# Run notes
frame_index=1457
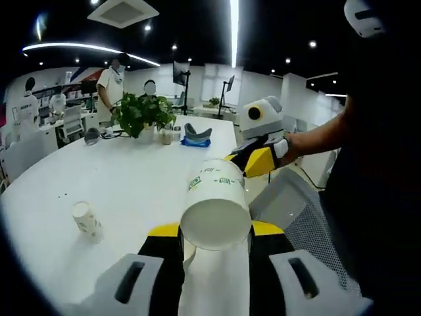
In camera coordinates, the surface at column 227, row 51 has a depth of 13 feet.
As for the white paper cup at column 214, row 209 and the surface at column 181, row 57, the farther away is the surface at column 181, row 57.
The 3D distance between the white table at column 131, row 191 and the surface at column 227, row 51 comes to 17 feet.
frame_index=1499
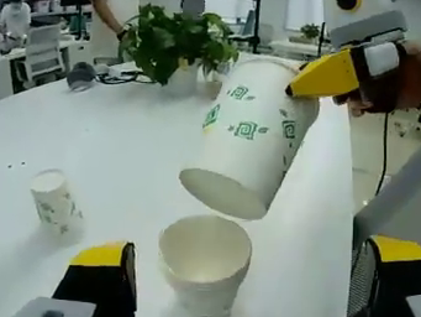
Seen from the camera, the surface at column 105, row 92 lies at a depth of 3 feet.
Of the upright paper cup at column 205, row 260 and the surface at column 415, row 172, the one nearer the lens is the upright paper cup at column 205, row 260.
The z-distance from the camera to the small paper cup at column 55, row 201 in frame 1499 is 1 foot.
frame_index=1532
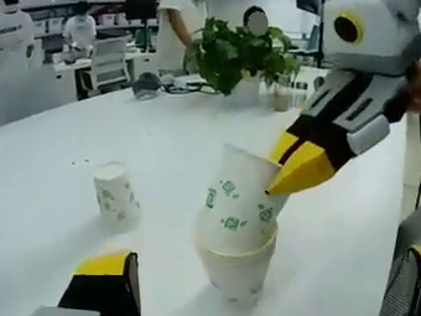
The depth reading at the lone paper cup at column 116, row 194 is 1 foot.
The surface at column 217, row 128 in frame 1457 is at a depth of 5 feet.
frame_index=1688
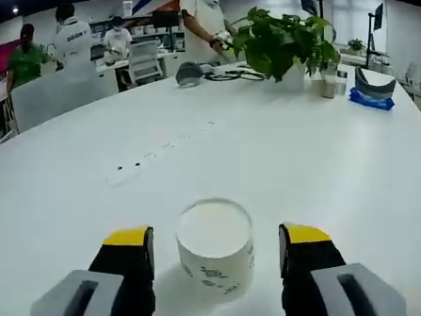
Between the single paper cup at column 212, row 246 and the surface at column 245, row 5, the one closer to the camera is the single paper cup at column 212, row 246.
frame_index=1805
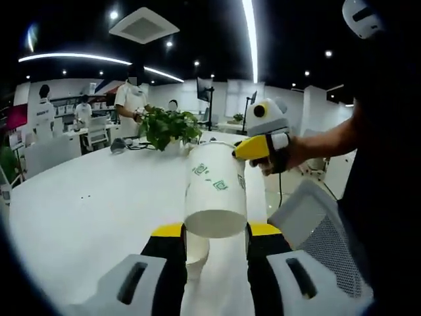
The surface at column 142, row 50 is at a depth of 9 feet.
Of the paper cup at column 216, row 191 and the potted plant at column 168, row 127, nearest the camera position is the paper cup.
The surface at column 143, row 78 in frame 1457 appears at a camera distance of 16 feet.
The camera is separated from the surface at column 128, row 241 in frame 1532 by 1 foot.
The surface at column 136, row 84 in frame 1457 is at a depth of 16 feet.
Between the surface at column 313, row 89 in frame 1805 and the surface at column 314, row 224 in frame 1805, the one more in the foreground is the surface at column 314, row 224 in frame 1805.
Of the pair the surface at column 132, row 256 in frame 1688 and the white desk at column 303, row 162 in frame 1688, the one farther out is the white desk at column 303, row 162 in frame 1688.
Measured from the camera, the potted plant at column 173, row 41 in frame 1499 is 2 feet away.
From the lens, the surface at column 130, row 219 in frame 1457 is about 1 foot away.
